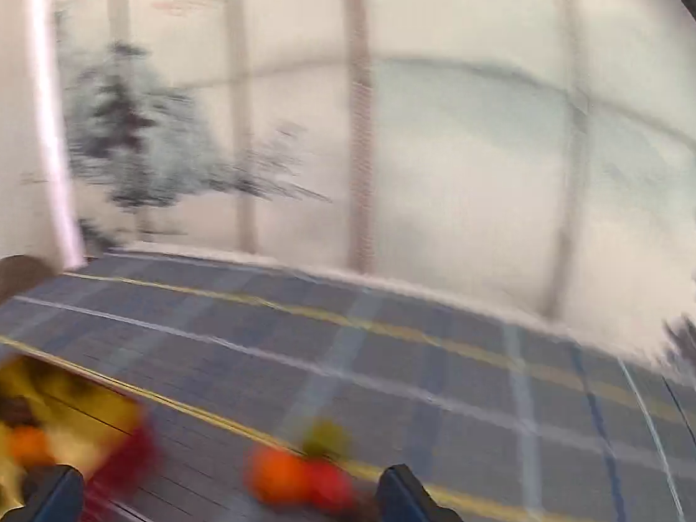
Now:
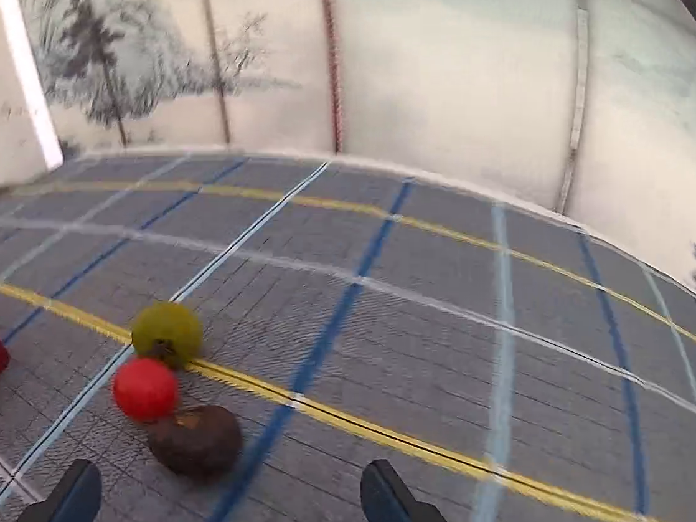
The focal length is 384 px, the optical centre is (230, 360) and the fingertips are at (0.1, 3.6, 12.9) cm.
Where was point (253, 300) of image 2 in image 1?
[367, 415]
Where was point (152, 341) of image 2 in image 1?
[323, 450]
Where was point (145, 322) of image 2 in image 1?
[314, 435]
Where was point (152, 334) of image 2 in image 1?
[322, 445]
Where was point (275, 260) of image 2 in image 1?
[366, 379]
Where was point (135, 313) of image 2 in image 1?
[278, 424]
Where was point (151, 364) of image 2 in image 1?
[324, 467]
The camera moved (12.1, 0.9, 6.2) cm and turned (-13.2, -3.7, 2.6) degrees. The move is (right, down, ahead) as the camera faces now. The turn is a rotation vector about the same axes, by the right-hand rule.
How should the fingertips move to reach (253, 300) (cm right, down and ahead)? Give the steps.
In image 1: (367, 415)
Lens distortion: too large to triangulate
Estimated depth: about 23.7 cm
Right of the camera = (x - centre x) * depth / focal length = (253 - 230) * 23.7 / 384 = 1.4 cm
Down from the camera = (y - centre y) * depth / focal length = (300 - 360) * 23.7 / 384 = -3.7 cm
From the fingertips = (right, down, depth) - fingertips = (1.4, -3.7, 23.7) - (0.1, 3.6, 12.9) = (1.3, -7.3, 10.8) cm
Is that point where the fingertips would close? no
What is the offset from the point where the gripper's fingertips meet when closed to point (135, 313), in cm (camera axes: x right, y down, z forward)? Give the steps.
In image 1: (278, 424)
Lens distortion: small
With the camera's turn undone = (278, 424) rotated by (13.2, 3.7, -2.6) degrees = (304, 332)
Disparity in x = 304 - 135 = 169 px
Pixels from centre = 304 - 230 = 74 px
Depth = (focal length * move right - pixels from centre * move ahead) / disparity = (384 * 12.1 - 74 * 6.2) / 169 = (4646.4 - 458.8) / 169 = 4187.6 / 169 = 24.8 cm
Right of the camera: about -6.3 cm
Down from the camera: about -3.1 cm
From the fingertips = (right, down, depth) - fingertips = (-6.3, -3.1, 24.8) - (0.1, 3.6, 12.9) = (-6.4, -6.7, 11.9) cm
Is that point where the fingertips would close? no
